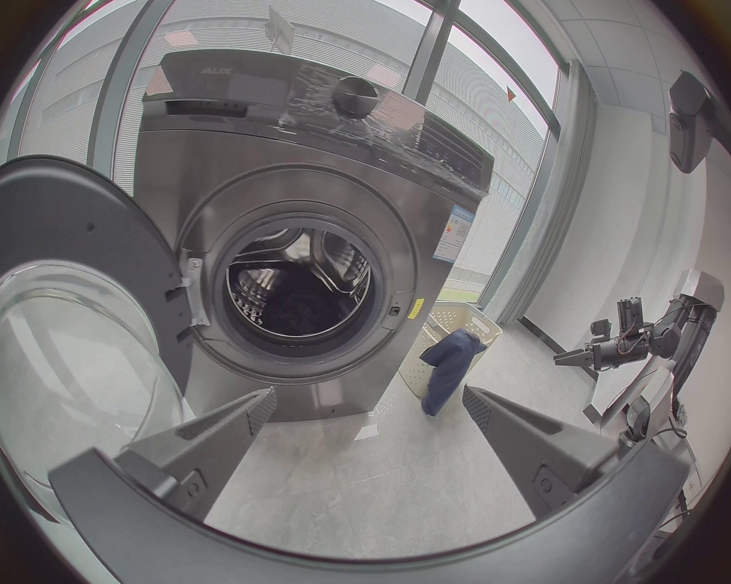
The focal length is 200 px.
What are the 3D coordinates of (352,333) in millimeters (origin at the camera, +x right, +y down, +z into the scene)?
(-29, 94, 443)

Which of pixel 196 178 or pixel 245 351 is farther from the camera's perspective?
pixel 245 351

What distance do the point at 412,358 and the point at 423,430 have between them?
0.291 m

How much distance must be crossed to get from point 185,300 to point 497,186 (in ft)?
6.145

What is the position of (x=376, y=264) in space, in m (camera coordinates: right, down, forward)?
(0.020, -0.049, 0.350)

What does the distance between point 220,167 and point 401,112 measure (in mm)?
259

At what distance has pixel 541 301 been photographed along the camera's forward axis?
1.768 meters

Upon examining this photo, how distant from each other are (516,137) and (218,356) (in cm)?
218.5

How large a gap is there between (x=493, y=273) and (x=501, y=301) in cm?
32.8

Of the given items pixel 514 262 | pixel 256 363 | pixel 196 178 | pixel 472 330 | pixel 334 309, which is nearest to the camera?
pixel 196 178

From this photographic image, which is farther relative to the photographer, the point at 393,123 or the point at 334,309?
the point at 334,309

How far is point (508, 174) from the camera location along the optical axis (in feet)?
4.148

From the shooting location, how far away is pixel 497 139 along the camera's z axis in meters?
1.071

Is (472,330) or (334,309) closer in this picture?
(334,309)

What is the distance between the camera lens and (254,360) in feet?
1.253

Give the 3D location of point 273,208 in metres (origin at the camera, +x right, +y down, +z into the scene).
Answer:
(-0.129, -0.117, 0.255)

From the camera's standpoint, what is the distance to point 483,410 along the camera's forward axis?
70 mm

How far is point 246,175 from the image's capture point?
8.47 inches

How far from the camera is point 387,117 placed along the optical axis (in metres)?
0.219

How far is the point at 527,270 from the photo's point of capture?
143.5 centimetres

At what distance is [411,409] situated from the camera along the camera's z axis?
72.7 centimetres

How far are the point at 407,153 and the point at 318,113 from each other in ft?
0.445

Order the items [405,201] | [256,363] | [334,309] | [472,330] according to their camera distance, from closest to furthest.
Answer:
1. [405,201]
2. [256,363]
3. [334,309]
4. [472,330]
